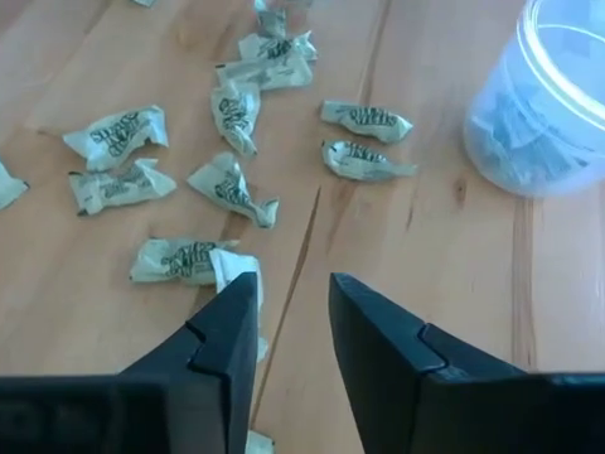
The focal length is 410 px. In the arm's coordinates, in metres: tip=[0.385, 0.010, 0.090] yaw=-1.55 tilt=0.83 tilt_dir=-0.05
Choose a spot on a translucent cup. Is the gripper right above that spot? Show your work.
Translucent cup: at (566, 120)
Spot straight below the gripper: (268, 355)
Error right in the image ≈ 0.134 m
Error up in the image ≈ 0.097 m
Image right, in the arm's axes = (cos(yaw), sin(yaw)) = (cos(-1.55), sin(-1.55)) = (0.021, -1.000)
Image up, in the arm's axes = (-sin(yaw), cos(yaw)) = (1.000, 0.021)
Move = error right × image right + error up × image up = 0.134 × (0.021, -1.000) + 0.097 × (1.000, 0.021) = (0.100, -0.132) m
Goal = tip + move = (0.385, 0.010) + (0.100, -0.132) = (0.485, -0.122) m
Distance to move = √(0.100² + (-0.132)²) = 0.166 m
Lined up (within 0.02 m)? 0.166 ≥ 0.02, so no
